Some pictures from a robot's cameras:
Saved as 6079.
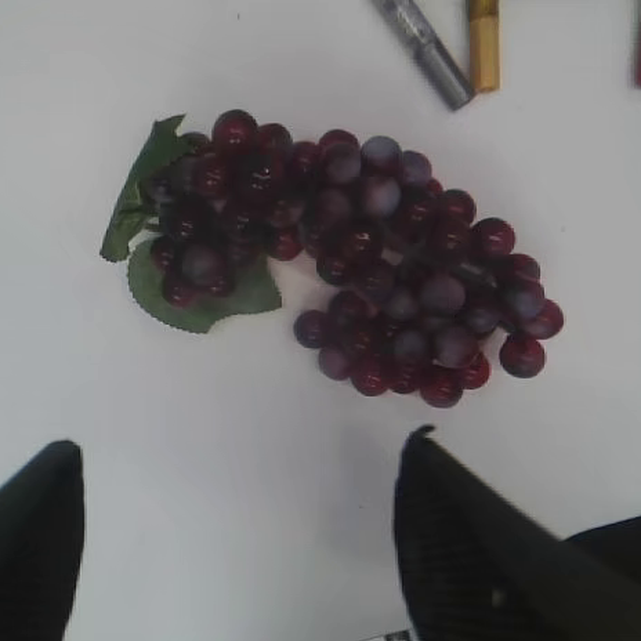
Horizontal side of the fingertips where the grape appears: right
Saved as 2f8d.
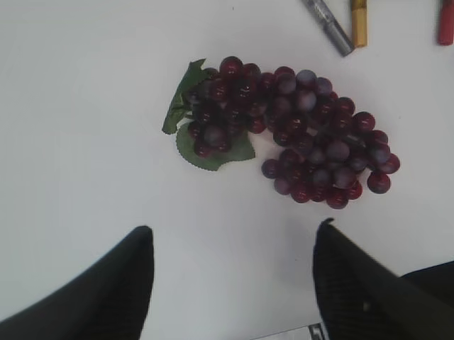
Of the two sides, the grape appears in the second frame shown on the right.
